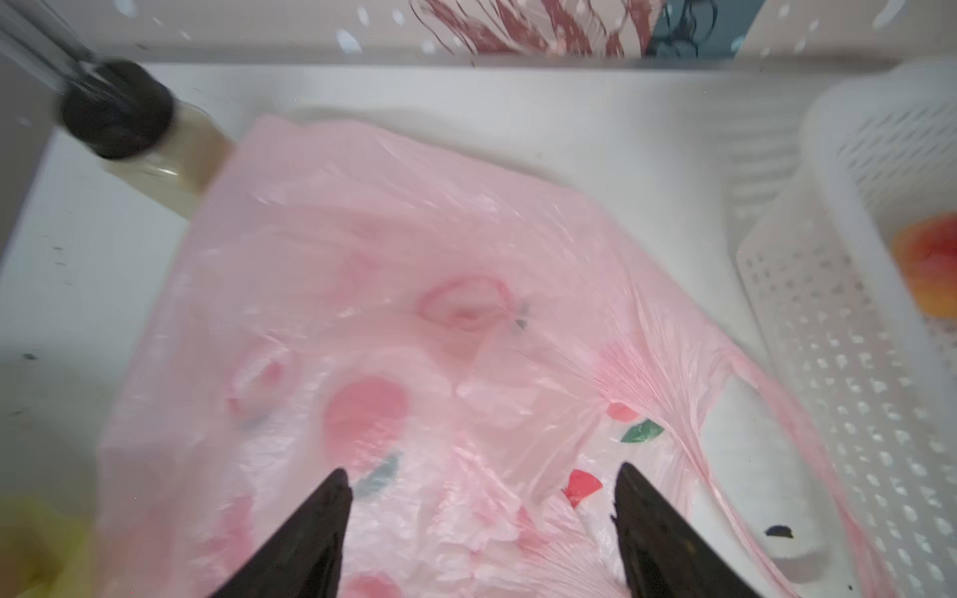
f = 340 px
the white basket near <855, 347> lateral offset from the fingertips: Right: 17.7 cm
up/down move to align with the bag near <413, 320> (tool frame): Down: 3.2 cm
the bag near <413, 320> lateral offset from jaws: Left: 4.3 cm
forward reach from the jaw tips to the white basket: 6.6 cm
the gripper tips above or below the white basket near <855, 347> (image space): Below
